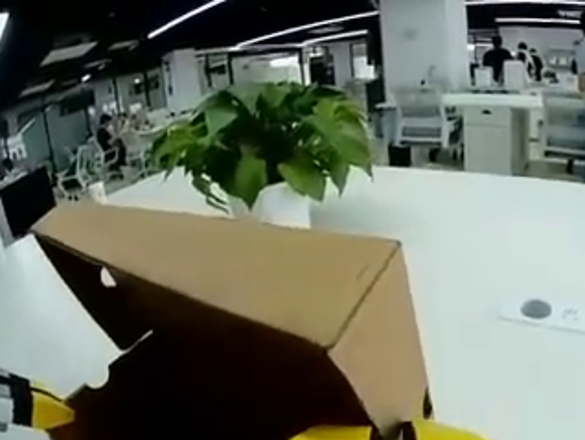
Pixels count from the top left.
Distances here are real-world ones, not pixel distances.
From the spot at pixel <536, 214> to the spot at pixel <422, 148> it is 2.7 meters.
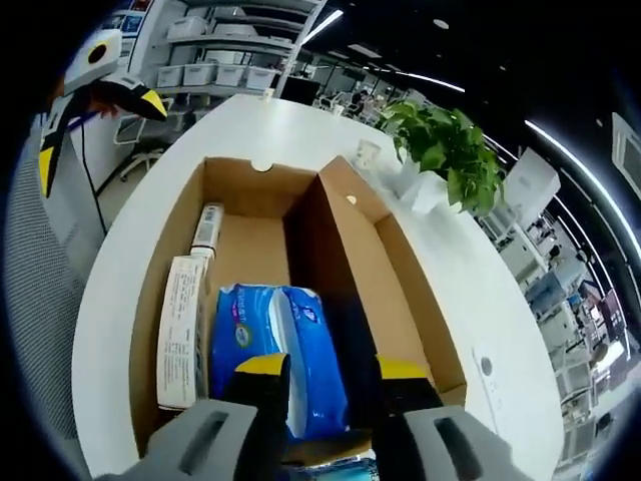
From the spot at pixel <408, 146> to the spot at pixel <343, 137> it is 0.4 meters.
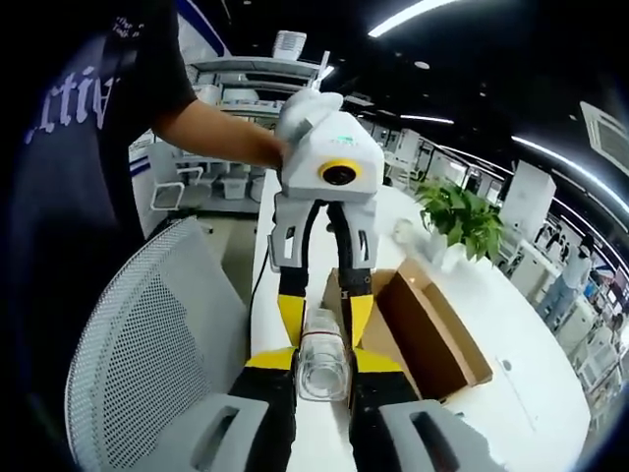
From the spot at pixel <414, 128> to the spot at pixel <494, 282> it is 6.0 meters.
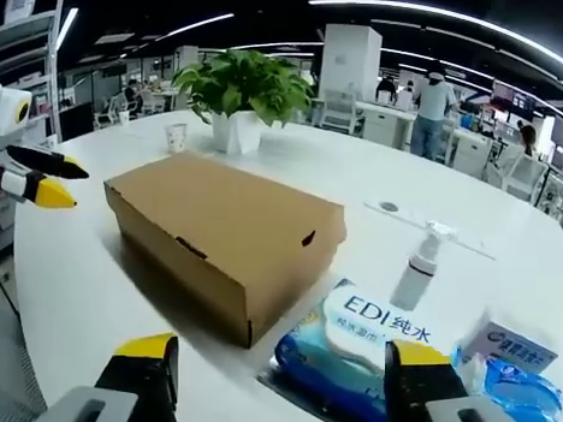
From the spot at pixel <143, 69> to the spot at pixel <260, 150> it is 6.7 meters.
